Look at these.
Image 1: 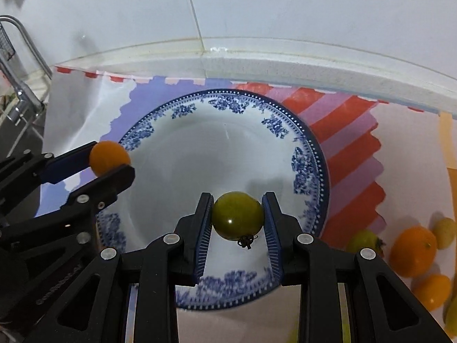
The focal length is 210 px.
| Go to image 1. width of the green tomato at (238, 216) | 2.8 cm |
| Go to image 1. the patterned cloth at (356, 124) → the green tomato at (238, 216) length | 16.7 cm |
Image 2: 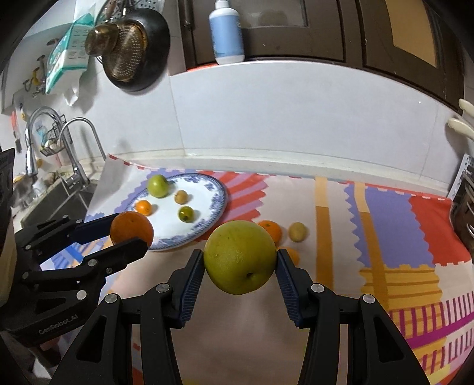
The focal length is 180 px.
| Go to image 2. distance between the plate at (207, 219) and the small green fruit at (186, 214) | 3.7 cm |
